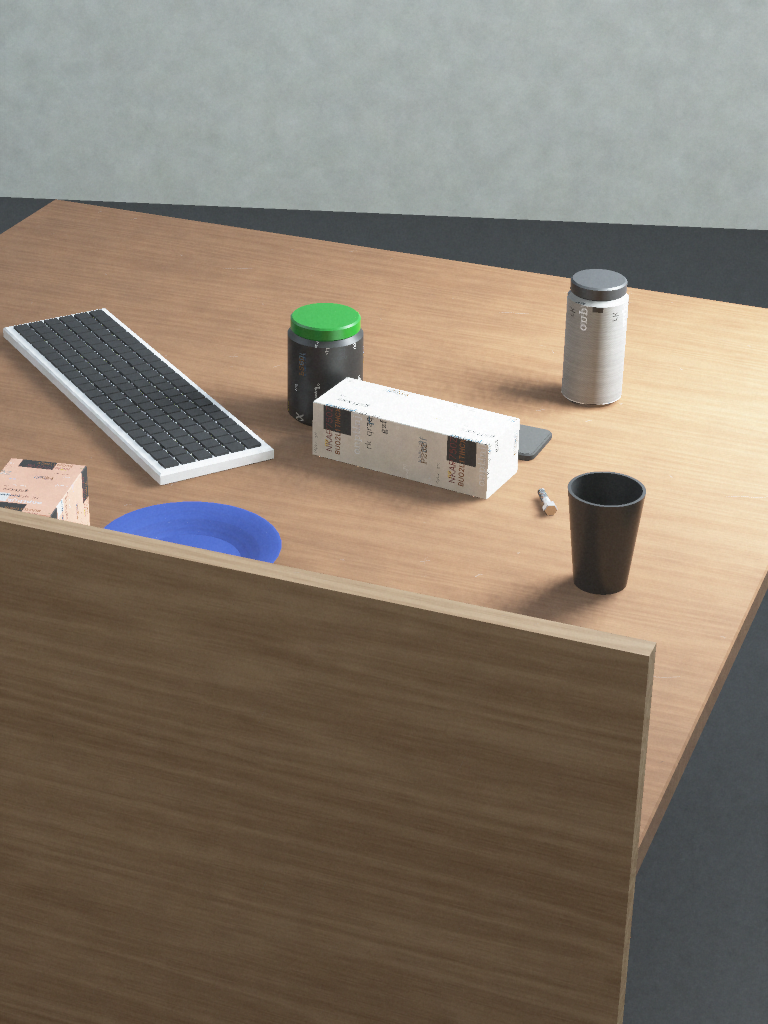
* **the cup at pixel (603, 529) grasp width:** 0.06 meters
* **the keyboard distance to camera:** 2.31 meters
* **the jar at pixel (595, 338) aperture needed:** 0.07 meters
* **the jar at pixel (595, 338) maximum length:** 0.15 meters
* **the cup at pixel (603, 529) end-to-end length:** 0.12 meters
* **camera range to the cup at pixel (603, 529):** 1.94 meters
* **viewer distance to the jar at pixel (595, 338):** 2.30 meters
